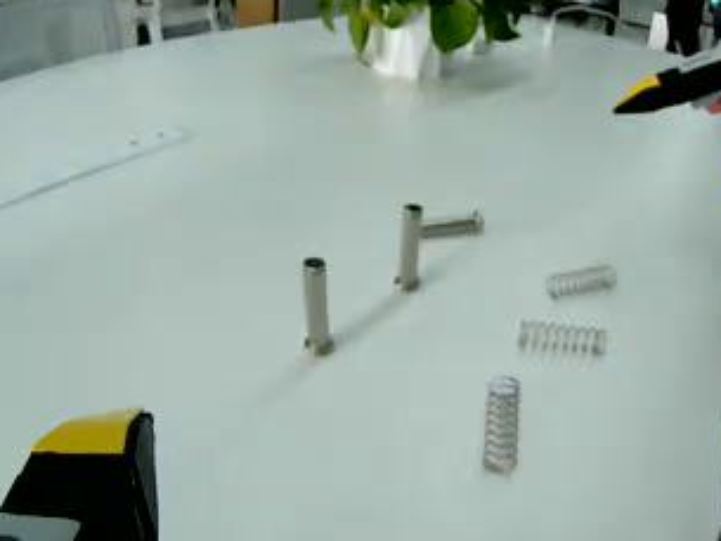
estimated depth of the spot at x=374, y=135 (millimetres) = 551
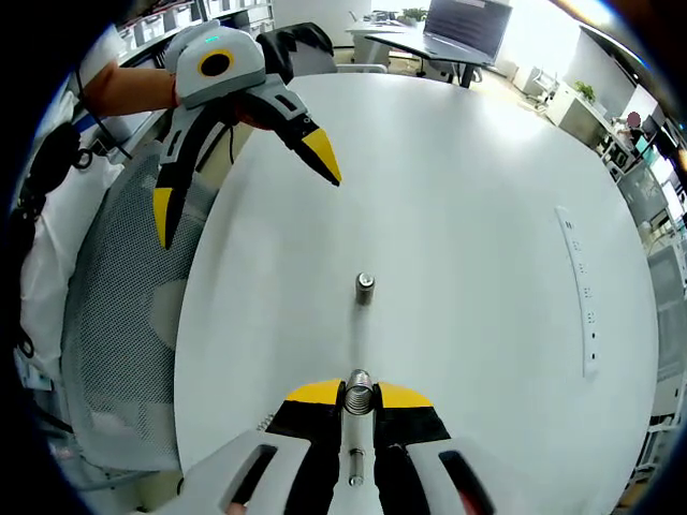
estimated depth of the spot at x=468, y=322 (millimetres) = 221
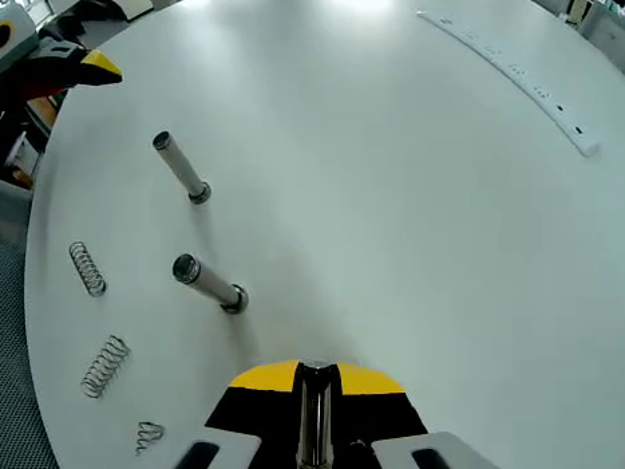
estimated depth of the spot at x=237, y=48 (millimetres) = 275
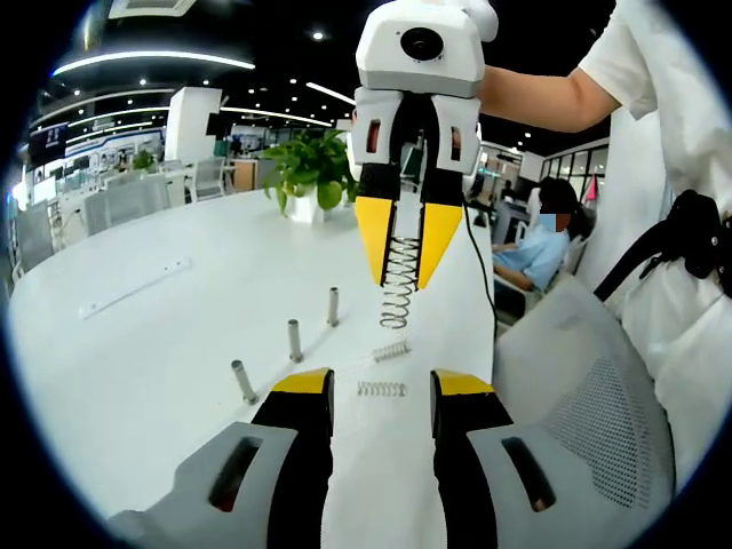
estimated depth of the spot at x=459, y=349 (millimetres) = 325
